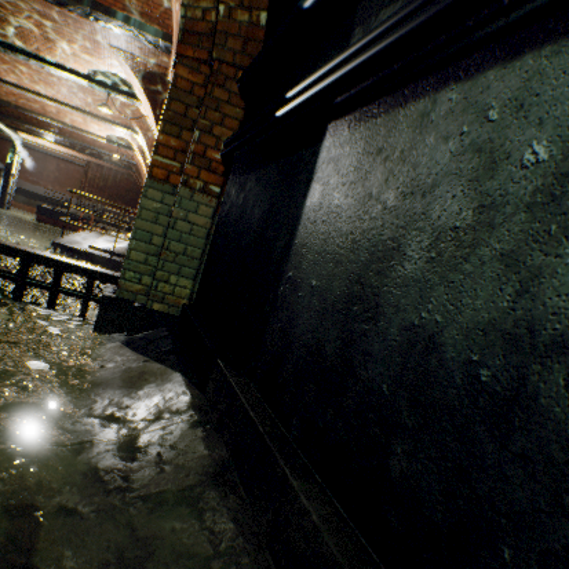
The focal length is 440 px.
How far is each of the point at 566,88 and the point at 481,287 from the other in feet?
1.32

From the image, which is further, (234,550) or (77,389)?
(77,389)

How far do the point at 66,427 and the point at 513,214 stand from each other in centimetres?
208

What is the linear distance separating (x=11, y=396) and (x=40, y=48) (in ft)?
41.0

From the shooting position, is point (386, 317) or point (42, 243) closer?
point (386, 317)

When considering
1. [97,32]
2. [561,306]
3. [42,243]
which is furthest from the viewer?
[42,243]

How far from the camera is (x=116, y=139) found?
21.7 metres

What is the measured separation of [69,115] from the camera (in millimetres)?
20108

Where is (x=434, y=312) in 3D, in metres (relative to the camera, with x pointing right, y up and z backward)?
(0.35, -0.07, -1.10)

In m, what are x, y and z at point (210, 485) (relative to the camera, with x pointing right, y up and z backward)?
(-0.27, -0.73, -1.51)

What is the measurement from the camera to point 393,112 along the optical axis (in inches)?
62.6

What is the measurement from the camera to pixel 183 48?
3.82 m

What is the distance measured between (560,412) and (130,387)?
2.32m

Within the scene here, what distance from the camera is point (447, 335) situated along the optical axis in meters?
1.04

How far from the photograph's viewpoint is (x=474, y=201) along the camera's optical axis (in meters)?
1.10

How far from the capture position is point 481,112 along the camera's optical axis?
1183 millimetres

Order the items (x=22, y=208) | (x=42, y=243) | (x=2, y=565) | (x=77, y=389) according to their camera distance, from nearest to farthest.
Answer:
1. (x=2, y=565)
2. (x=77, y=389)
3. (x=42, y=243)
4. (x=22, y=208)

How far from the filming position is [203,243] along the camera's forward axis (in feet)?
13.0

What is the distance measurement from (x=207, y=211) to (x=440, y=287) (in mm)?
3075

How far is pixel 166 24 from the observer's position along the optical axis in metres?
8.18

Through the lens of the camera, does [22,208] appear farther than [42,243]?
Yes

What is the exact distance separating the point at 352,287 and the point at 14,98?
2352 centimetres

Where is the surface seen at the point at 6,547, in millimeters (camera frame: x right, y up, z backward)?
(-884, -835, -1221)
